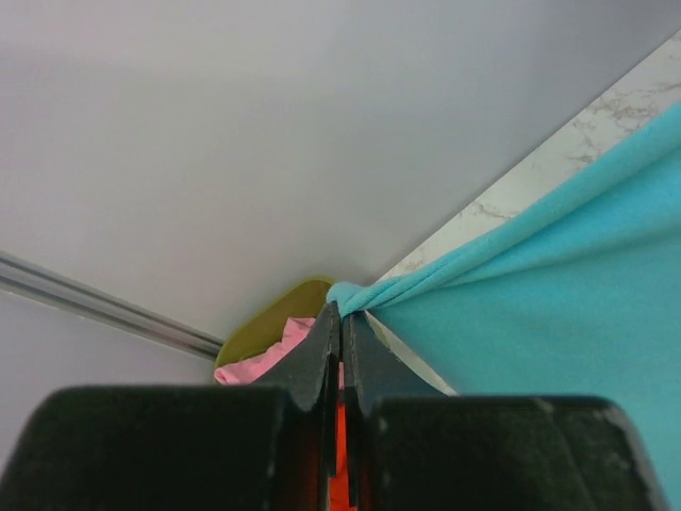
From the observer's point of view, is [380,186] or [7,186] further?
[380,186]

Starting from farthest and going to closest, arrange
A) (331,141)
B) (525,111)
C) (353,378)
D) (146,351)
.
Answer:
(525,111), (146,351), (331,141), (353,378)

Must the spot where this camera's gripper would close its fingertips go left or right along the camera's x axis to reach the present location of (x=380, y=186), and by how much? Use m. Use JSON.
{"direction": "right", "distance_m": 0.055}

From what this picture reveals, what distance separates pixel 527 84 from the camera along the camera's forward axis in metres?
0.646

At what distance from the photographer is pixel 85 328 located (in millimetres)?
564

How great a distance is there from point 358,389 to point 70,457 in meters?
0.049

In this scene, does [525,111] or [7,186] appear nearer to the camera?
[7,186]

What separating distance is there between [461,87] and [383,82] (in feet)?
0.424

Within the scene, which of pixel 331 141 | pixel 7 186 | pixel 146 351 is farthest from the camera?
pixel 146 351

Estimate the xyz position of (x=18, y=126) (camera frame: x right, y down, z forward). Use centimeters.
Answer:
(-34.1, -13.6, 42.9)

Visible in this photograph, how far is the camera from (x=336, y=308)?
134mm

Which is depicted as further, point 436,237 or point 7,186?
point 436,237

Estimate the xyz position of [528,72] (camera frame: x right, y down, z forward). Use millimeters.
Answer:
(278, -282, 634)

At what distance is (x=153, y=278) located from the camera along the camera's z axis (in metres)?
0.616

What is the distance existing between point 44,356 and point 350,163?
0.464 metres

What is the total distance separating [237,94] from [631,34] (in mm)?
630

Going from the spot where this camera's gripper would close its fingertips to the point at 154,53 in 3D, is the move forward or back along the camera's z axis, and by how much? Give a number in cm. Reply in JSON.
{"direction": "forward", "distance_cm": 28.5}

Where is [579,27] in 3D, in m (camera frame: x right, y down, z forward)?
(0.347, -0.343, 0.615)

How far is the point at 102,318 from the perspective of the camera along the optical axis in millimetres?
591

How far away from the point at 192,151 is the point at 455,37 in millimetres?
377

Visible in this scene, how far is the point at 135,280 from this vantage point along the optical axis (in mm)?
605

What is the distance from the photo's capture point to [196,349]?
714 mm

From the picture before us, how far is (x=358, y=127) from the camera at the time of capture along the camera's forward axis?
1.914 feet

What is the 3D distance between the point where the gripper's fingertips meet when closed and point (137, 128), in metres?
0.437

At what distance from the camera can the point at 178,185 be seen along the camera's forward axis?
1.765 feet

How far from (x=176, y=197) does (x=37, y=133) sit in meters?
0.159

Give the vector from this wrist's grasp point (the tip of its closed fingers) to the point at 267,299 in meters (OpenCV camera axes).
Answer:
(-0.137, 0.056, 0.585)
